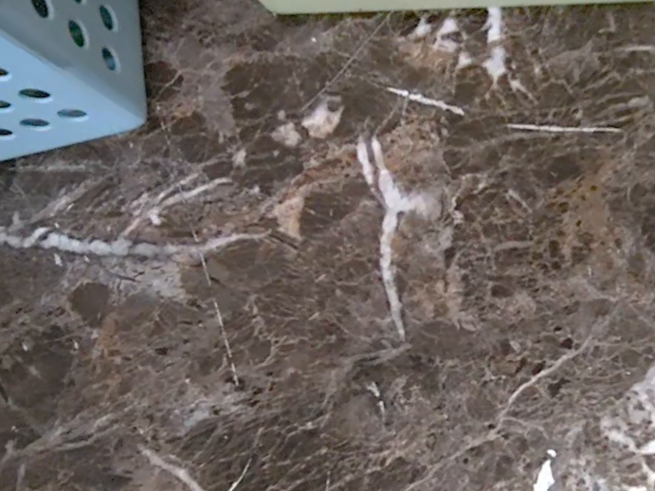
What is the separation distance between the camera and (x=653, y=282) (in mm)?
195

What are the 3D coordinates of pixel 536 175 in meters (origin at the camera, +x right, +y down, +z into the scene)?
(0.074, -0.023, 0.220)

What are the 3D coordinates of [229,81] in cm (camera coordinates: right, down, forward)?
(-3.3, -5.6, 27.6)

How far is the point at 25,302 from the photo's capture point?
0.291 metres

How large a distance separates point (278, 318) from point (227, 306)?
2.1cm

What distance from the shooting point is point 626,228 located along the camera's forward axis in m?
0.203

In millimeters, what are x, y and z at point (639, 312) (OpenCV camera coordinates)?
(103, 20, 195)

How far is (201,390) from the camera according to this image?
9.97 inches

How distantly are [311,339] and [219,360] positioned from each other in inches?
1.44

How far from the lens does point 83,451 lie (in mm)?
267

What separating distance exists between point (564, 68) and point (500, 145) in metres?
0.034

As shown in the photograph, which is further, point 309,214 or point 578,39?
point 309,214

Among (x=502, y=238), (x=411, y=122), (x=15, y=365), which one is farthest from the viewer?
(x=15, y=365)

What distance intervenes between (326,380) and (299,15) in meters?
0.131

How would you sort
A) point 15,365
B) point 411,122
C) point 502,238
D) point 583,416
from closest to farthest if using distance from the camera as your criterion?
point 583,416 → point 502,238 → point 411,122 → point 15,365

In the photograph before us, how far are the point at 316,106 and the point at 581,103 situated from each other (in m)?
0.099

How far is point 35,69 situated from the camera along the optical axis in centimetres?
23.7

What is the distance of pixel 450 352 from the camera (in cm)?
21.9

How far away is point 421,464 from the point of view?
0.214m

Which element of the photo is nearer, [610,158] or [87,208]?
[610,158]

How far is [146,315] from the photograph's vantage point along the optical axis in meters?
0.269

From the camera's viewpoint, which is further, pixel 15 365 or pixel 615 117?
pixel 15 365

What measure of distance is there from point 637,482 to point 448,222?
0.107 metres
